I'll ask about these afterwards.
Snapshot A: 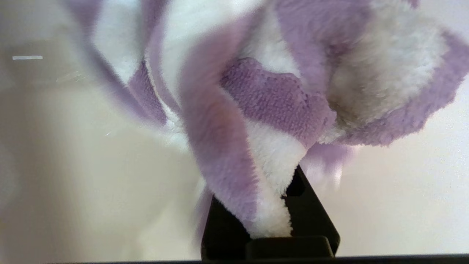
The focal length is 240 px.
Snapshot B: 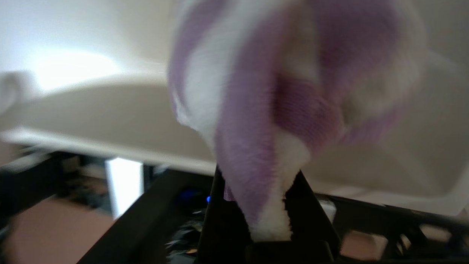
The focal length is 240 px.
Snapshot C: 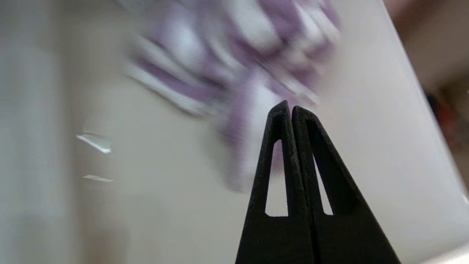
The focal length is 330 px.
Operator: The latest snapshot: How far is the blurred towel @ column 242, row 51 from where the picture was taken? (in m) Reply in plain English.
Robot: The estimated depth of the blurred towel @ column 242, row 51 from the camera is 0.29 m.
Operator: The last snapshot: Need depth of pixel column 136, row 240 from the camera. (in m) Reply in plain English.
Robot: The range from the camera to pixel column 136, row 240 is 0.30 m.
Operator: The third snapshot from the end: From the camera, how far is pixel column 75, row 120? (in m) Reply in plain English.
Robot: The distance from the camera to pixel column 75, row 120 is 0.16 m.
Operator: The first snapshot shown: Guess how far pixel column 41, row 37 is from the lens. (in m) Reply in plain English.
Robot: The camera's distance to pixel column 41, row 37 comes out to 0.15 m.
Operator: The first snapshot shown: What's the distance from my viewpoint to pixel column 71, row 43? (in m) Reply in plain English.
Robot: Pixel column 71, row 43 has a depth from the camera of 0.15 m.
